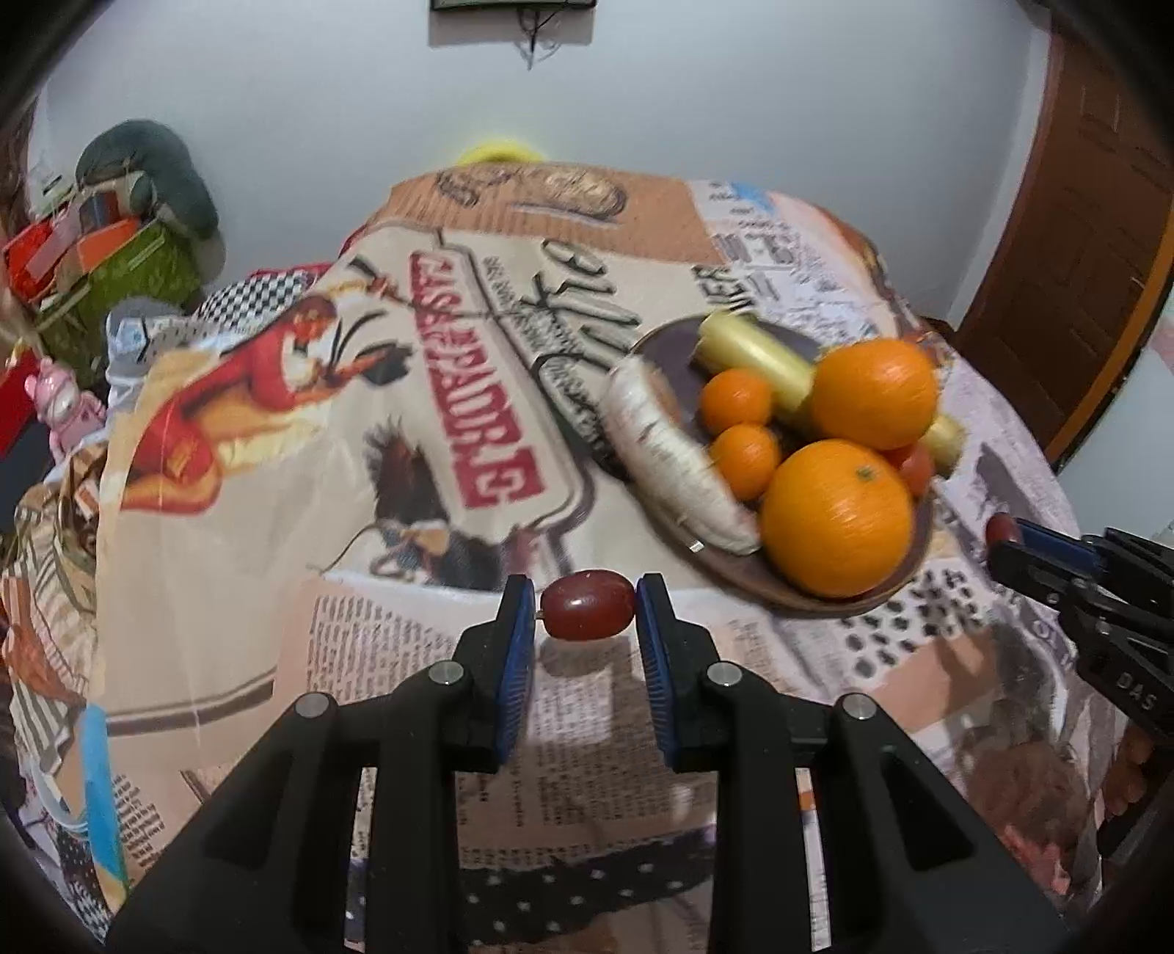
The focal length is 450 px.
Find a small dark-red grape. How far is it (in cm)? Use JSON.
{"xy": [588, 607], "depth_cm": 11.7}
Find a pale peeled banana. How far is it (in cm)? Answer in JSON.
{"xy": [671, 459], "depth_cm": 17.0}
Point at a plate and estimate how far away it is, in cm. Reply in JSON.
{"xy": [742, 577], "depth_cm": 16.7}
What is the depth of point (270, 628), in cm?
14.5
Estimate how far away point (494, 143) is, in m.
0.95
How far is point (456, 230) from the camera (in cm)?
35.5
